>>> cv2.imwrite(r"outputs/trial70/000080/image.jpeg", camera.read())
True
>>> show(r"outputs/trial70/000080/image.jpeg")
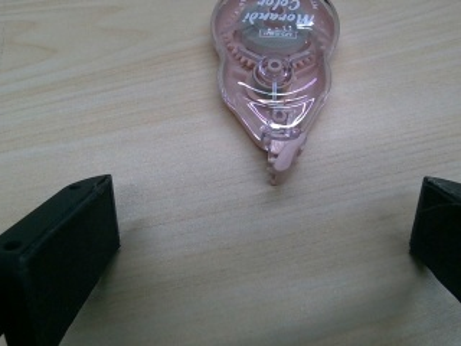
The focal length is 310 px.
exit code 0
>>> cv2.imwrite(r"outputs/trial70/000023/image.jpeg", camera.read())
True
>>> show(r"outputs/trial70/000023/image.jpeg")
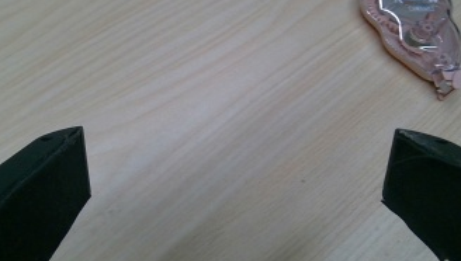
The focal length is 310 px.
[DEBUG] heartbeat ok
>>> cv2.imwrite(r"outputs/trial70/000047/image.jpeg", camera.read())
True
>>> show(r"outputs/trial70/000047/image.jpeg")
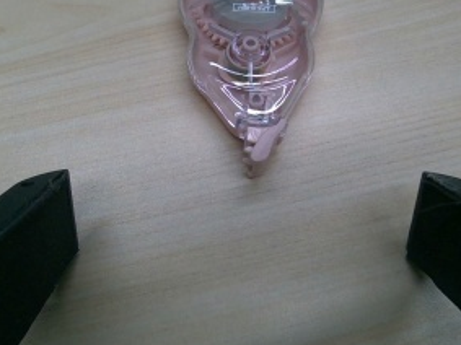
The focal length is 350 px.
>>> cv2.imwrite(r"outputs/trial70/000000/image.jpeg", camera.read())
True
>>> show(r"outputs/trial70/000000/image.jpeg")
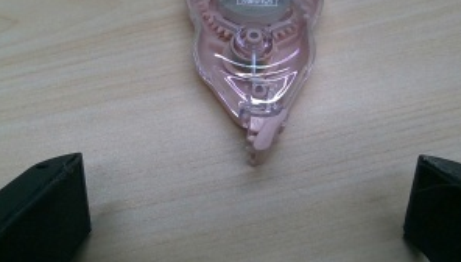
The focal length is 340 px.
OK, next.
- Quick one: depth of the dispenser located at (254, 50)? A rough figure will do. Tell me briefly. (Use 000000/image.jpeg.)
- Its depth is about 11 cm.
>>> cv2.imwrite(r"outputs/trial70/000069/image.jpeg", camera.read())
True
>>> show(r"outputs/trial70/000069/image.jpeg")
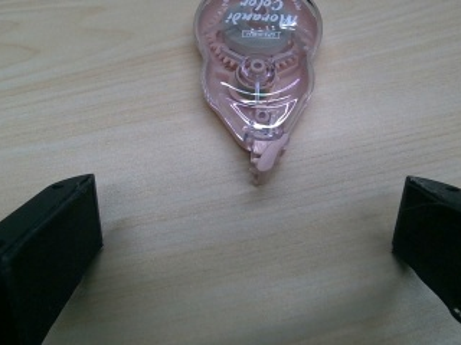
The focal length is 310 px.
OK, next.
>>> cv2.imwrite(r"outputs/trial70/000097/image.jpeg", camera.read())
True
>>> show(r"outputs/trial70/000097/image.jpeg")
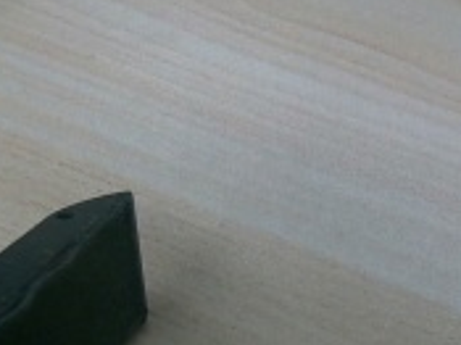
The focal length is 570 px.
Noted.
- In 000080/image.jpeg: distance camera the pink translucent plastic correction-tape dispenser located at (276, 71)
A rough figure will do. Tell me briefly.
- Approximately 11 cm.
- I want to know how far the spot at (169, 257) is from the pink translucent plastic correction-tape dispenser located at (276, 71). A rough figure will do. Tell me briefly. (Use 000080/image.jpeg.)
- ~7 cm
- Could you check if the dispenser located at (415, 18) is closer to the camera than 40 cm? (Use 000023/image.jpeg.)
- yes
